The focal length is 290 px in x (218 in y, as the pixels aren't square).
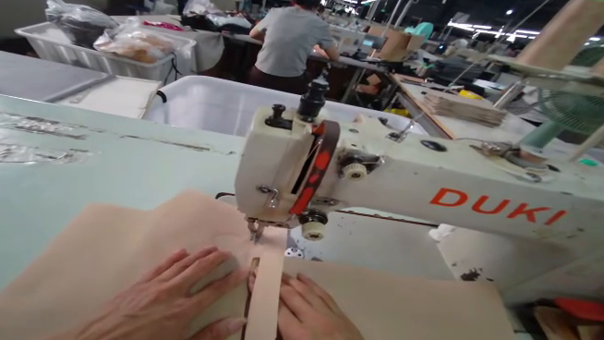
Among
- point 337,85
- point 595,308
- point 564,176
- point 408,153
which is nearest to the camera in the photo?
point 408,153

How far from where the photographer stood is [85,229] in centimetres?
30.3

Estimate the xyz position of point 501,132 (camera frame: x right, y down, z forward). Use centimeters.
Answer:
(92.3, -23.4, 139.0)

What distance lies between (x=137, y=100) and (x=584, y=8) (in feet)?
2.671

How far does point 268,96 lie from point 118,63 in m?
0.727

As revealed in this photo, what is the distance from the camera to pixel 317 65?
217.1 centimetres

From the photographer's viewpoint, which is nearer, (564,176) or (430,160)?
(430,160)

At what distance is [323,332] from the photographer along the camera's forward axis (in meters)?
0.237

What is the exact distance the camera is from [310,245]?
37.0 centimetres

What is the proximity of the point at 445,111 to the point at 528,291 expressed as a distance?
1.152 meters

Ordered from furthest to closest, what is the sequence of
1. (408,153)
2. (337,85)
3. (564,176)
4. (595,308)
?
(337,85) > (595,308) > (564,176) > (408,153)

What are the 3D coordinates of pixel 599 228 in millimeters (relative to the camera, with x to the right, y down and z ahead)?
(242, 63, 253)

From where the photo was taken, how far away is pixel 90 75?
2.428 feet

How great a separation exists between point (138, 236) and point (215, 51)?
1.831 m

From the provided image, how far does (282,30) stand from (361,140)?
1666mm

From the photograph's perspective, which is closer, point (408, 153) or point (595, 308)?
point (408, 153)

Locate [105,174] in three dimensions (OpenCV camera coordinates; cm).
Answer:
(-27.5, 0.7, 38.2)

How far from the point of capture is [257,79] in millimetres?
1784

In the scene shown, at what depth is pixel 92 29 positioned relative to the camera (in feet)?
3.882

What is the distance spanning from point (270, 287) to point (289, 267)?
0.052m

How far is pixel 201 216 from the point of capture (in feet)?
1.176

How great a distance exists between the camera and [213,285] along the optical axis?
27.0cm

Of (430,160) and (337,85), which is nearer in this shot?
(430,160)
